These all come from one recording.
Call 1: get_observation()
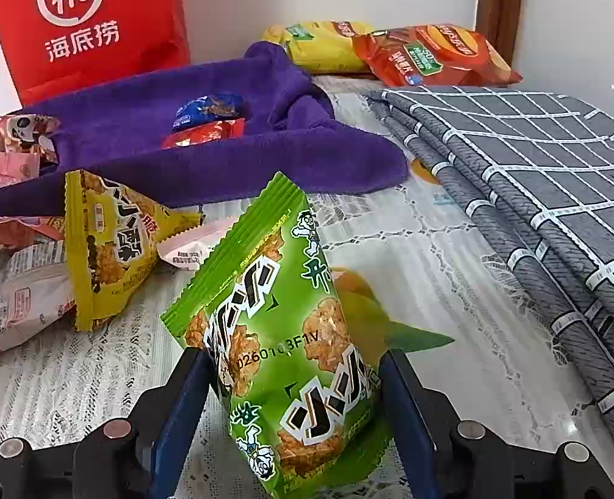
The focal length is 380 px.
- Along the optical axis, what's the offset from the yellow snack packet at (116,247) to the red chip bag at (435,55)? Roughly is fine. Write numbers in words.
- One hundred ninety-four millimetres.
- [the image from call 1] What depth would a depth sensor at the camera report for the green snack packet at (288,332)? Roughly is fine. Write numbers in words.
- Eighty-eight millimetres.
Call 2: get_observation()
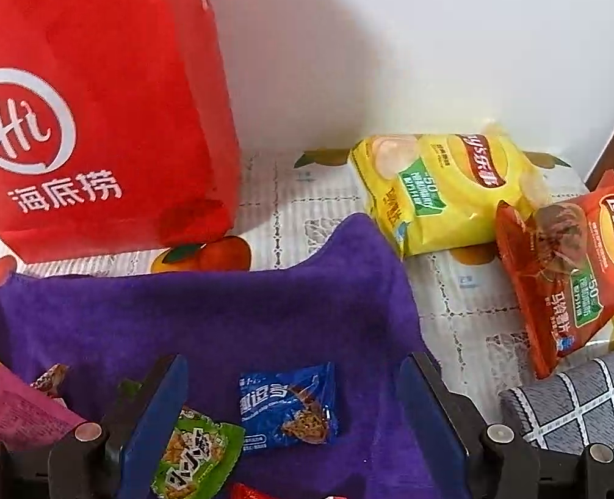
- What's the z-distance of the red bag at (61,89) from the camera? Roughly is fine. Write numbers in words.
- One hundred fifty-one millimetres.
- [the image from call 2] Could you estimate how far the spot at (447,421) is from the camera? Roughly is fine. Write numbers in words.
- Seventy-seven millimetres.
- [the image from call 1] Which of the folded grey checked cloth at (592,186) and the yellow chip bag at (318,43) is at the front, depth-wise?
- The folded grey checked cloth.
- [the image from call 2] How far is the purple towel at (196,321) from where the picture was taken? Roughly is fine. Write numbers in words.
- Two hundred forty-four millimetres.
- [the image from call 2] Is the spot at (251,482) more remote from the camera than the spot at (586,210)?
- Nope.
